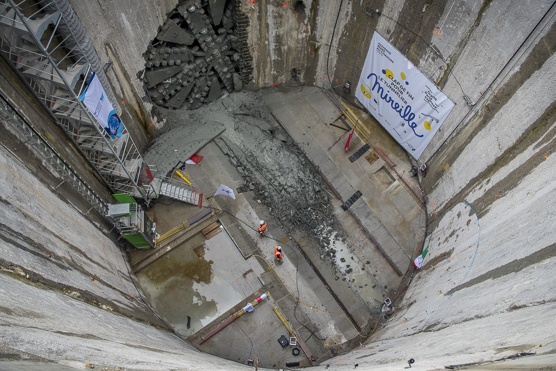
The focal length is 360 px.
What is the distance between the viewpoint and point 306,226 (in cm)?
1157

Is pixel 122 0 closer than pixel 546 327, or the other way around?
pixel 546 327

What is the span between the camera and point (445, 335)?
707cm

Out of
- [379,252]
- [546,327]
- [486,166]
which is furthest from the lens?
[379,252]

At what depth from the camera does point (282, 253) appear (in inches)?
435

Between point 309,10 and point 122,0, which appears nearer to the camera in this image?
point 122,0

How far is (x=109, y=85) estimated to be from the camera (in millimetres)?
9844

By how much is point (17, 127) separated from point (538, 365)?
964cm

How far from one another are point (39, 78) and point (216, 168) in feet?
18.3

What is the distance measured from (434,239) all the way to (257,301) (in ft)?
18.0

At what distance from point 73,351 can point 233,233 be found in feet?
19.8

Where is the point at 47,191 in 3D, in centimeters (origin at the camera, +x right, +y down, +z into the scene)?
(-503, 12, 794)

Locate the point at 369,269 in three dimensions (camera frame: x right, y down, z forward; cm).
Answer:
(284, 258, 1108)

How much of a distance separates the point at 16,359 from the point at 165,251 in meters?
5.99

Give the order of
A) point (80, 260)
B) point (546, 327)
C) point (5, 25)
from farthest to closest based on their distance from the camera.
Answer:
point (80, 260)
point (5, 25)
point (546, 327)

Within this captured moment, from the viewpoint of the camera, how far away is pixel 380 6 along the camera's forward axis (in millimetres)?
11154

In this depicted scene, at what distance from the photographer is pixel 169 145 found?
1202 centimetres

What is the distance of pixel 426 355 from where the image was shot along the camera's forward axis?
662 centimetres

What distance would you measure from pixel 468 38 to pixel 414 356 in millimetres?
8046

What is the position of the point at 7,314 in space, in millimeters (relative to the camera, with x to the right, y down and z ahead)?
(-3844, 1838, 5173)

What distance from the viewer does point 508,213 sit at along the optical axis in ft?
26.3

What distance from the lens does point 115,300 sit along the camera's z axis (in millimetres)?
8088
